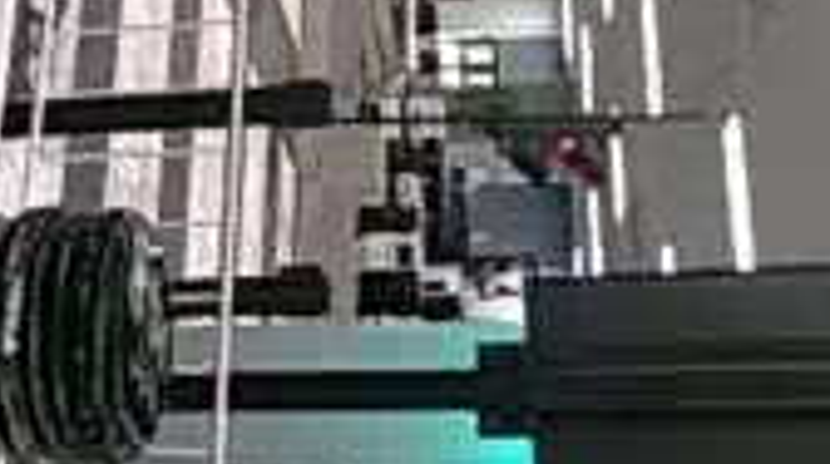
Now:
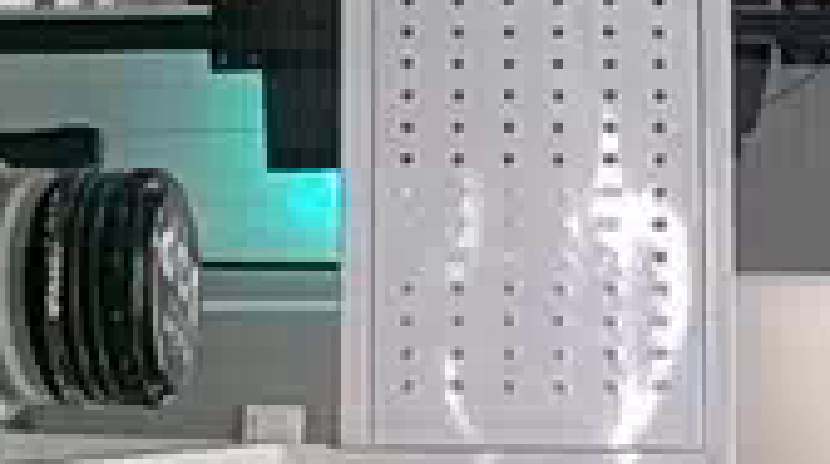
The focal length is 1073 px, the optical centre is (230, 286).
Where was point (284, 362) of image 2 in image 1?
out of view
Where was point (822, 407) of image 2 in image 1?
out of view
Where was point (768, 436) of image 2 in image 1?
out of view
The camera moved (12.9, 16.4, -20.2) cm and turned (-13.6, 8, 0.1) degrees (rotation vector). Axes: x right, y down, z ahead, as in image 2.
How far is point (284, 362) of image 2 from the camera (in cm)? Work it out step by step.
In image 1: out of view, so can't triangulate
Estimated depth ≈ 208.2 cm
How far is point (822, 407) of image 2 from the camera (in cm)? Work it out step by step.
In image 1: out of view, so can't triangulate
Estimated depth ≈ 200.0 cm
